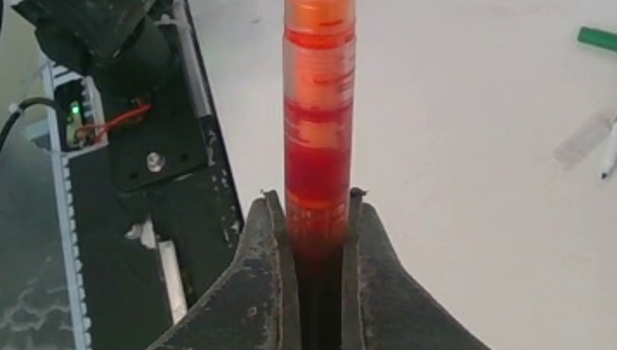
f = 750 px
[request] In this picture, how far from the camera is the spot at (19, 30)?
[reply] Around 648 mm.
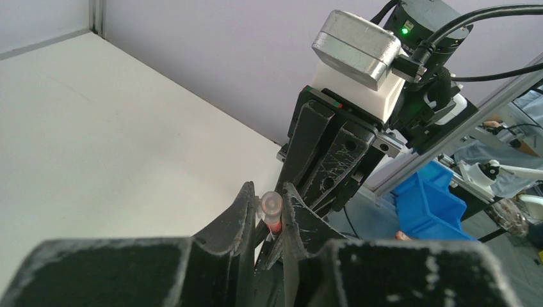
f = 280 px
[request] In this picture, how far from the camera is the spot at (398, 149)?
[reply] Around 187 mm.
